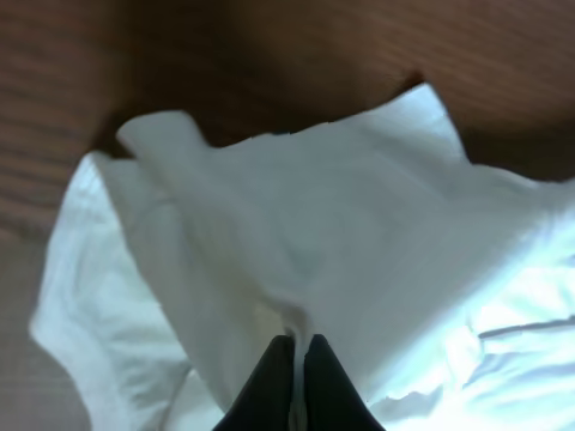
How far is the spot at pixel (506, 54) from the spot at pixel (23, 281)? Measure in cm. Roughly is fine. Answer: 28 cm
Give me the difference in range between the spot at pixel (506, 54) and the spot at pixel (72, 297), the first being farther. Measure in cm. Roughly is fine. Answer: 4 cm
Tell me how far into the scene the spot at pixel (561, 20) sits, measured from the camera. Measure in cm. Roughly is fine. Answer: 23 cm
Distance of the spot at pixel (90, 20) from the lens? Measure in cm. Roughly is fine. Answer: 16 cm
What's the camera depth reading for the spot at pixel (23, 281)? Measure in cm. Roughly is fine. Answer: 18 cm
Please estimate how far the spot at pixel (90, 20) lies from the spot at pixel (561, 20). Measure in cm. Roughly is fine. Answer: 26 cm
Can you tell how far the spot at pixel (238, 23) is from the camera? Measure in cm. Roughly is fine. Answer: 18 cm
